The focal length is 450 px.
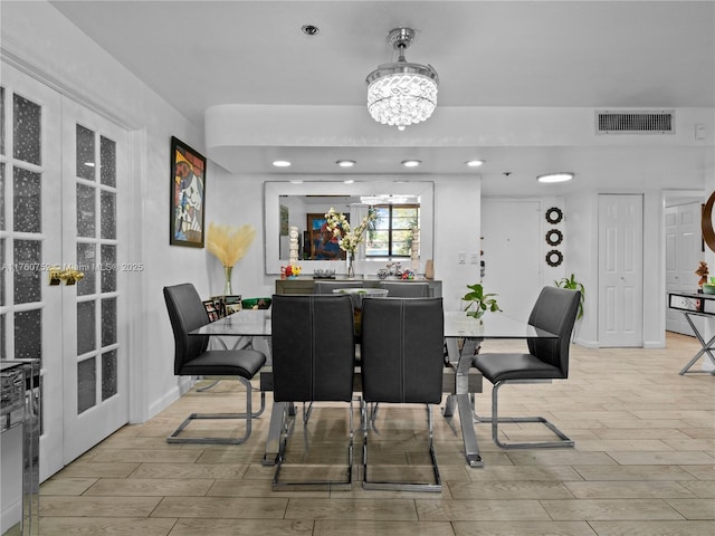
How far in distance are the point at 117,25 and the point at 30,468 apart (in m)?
2.13

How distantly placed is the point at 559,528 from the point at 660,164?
3.74 m

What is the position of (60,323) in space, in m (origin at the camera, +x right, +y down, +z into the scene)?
(-1.54, 0.29, 2.34)

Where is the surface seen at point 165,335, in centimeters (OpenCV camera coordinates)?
(-147, 52, 347)

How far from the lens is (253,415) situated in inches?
127

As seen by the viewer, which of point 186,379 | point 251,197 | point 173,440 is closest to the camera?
point 173,440

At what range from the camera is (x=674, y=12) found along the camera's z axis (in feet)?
7.34

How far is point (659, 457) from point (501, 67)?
8.19 ft

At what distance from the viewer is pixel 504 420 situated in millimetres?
3066

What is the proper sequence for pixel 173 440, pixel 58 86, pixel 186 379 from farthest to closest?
pixel 186 379 → pixel 173 440 → pixel 58 86

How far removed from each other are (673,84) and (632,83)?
30 centimetres

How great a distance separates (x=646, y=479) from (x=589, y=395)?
150cm

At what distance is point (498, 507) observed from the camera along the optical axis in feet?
6.71

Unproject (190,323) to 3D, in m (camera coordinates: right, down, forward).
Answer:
(-1.07, 0.35, 2.90)

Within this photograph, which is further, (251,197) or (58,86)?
(251,197)

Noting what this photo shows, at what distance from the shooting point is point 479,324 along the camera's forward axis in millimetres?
2787

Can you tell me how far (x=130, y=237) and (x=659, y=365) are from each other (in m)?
5.20

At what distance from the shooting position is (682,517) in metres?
1.97

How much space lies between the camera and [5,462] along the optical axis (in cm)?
186

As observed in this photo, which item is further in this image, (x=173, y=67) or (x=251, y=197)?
(x=251, y=197)

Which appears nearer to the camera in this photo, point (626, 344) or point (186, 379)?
point (186, 379)

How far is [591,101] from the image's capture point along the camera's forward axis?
3438mm

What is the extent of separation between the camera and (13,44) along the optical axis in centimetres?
195
